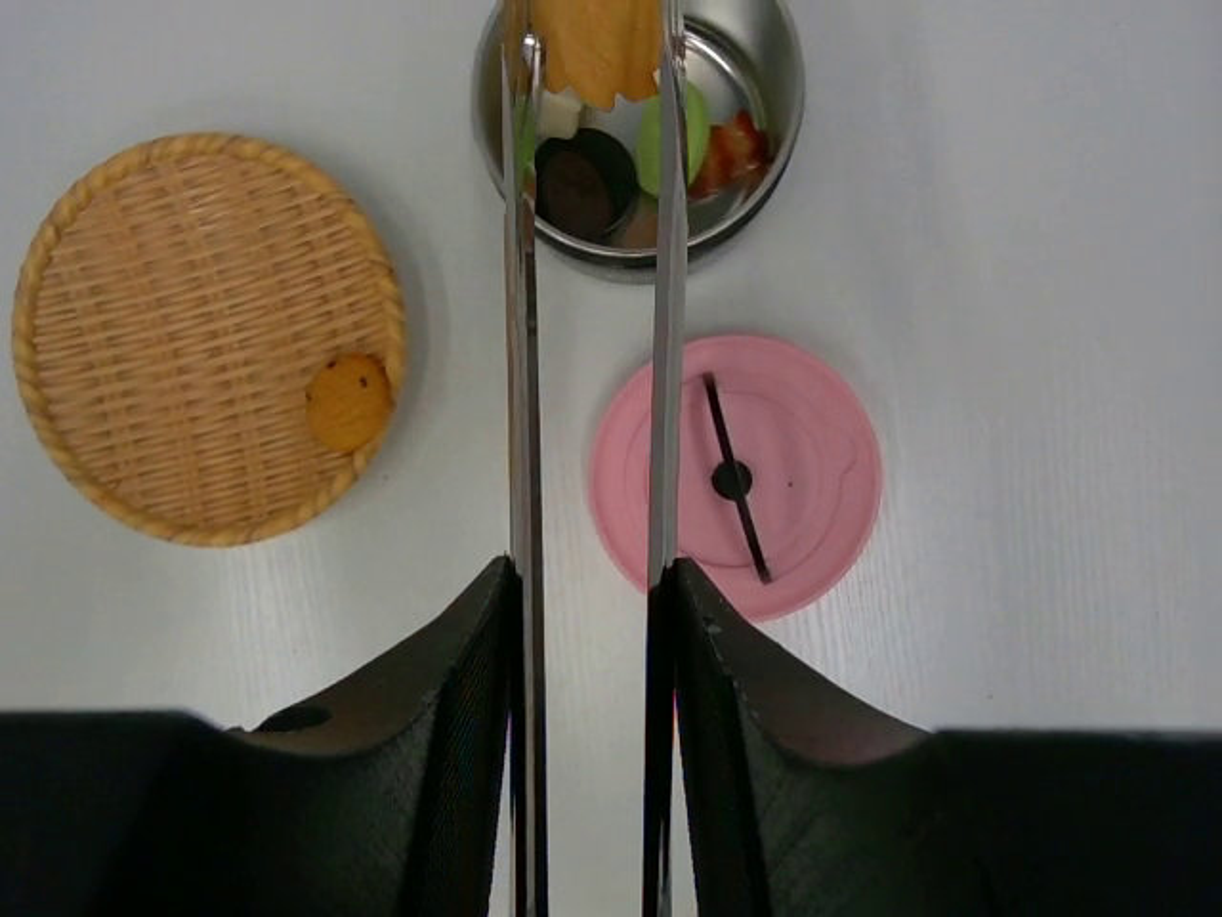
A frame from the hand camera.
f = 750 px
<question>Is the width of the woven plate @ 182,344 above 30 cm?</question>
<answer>No.</answer>
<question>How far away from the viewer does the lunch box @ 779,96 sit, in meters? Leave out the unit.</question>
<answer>0.292</answer>
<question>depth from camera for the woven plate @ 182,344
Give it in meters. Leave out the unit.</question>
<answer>0.335</answer>
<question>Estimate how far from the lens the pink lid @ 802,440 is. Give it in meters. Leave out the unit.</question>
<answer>0.314</answer>
